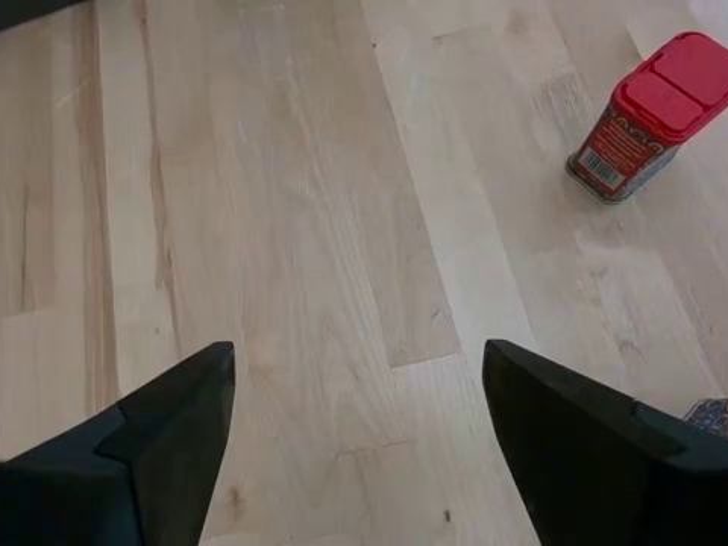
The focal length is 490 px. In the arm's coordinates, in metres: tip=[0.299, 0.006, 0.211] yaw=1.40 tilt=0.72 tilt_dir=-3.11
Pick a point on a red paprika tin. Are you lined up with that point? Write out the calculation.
Red paprika tin: at (689, 82)
Spot straight below the gripper: (386, 415)
Offset right in the picture ≈ 0.174 m
Offset up in the picture ≈ 0.167 m
Picture right, in the arm's axes = (cos(yaw), sin(yaw)) = (cos(1.40), sin(1.40)) = (0.170, 0.985)
Picture up, in the arm's axes = (-sin(yaw), cos(yaw)) = (-0.985, 0.170)
Move = offset right × picture right + offset up × picture up = 0.174 × (0.170, 0.985) + 0.167 × (-0.985, 0.170) = (-0.135, 0.200) m
Target = tip + move = (0.299, 0.006) + (-0.135, 0.200) = (0.164, 0.206) m
Length of the move = √((-0.135)² + 0.200²) = 0.241 m
Lined up (within 0.02 m)? 0.241 ≥ 0.02, so no
